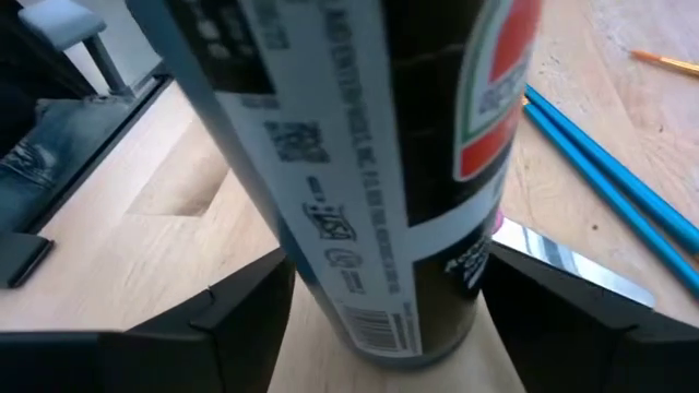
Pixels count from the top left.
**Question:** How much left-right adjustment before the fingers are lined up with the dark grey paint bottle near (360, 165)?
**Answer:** The arm's lateral step to align the jaws with the dark grey paint bottle near (360, 165) is 0.9 cm to the left.

